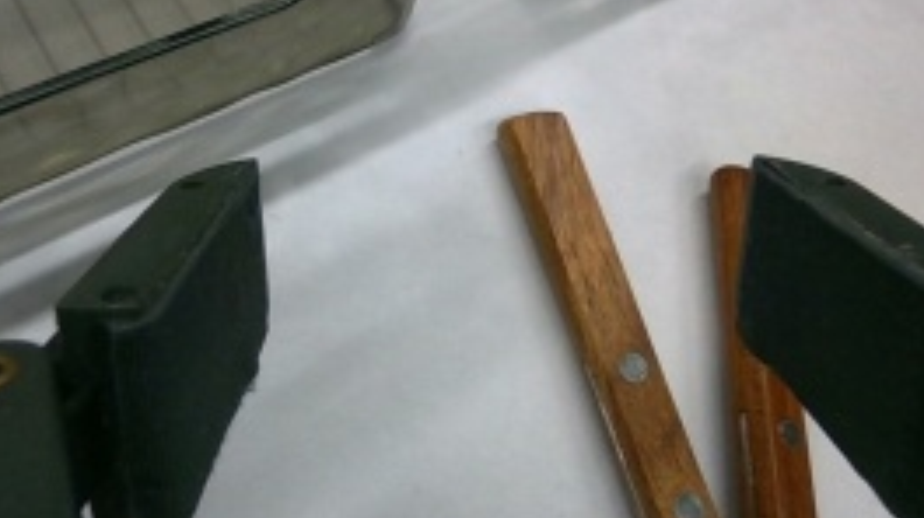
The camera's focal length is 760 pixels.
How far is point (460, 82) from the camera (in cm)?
18.5
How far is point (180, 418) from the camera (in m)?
0.070
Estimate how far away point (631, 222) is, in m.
0.177
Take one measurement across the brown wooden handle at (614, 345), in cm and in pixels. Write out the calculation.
Actual size: about 1.4 cm
Endpoints: (583, 358), (645, 334)
Apparent size = sqrt((645 - 583)^2 + (358 - 334)^2) = 66 px
